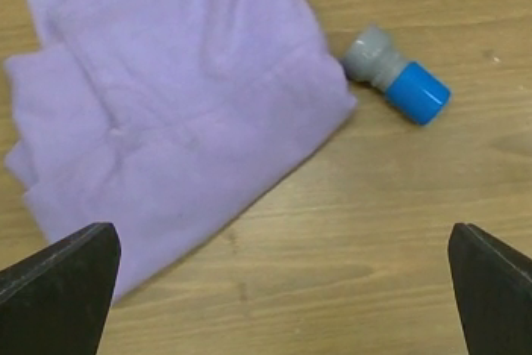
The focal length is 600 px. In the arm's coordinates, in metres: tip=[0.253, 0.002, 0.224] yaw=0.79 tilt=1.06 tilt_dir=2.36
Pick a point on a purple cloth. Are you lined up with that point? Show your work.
Purple cloth: pixel (184, 82)
Going straight down, the gripper lands at: (294, 258)
Gap right in the image ≈ -0.062 m
Gap up in the image ≈ 0.097 m
Image right, in the arm's axes = (cos(yaw), sin(yaw)) = (cos(0.79), sin(0.79)) = (0.704, 0.710)
Image up, in the arm's axes = (-sin(yaw), cos(yaw)) = (-0.710, 0.704)
Move = gap right * image right + gap up * image up = -0.062 * (0.704, 0.710) + 0.097 * (-0.710, 0.704) = (-0.113, 0.024) m
Goal = tip + move = (0.253, 0.002) + (-0.113, 0.024) = (0.140, 0.026) m
Distance to move = sqrt((-0.113)^2 + 0.024^2) = 0.116 m
Lined up (within 0.02 m)? 0.116 >= 0.02, so no
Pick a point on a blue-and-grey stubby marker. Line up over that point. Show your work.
Blue-and-grey stubby marker: pixel (372, 62)
Going straight down, the gripper lands at: (294, 258)
Gap right in the image ≈ 0.045 m
Gap up in the image ≈ 0.109 m
Image right, in the arm's axes = (cos(yaw), sin(yaw)) = (cos(0.79), sin(0.79)) = (0.704, 0.710)
Image up, in the arm's axes = (-sin(yaw), cos(yaw)) = (-0.710, 0.704)
Move = gap right * image right + gap up * image up = 0.045 * (0.704, 0.710) + 0.109 * (-0.710, 0.704) = (-0.046, 0.109) m
Goal = tip + move = (0.253, 0.002) + (-0.046, 0.109) = (0.207, 0.111) m
Distance to move = sqrt((-0.046)^2 + 0.109^2) = 0.118 m
Lined up already (within 0.02 m)? 0.118 >= 0.02, so no
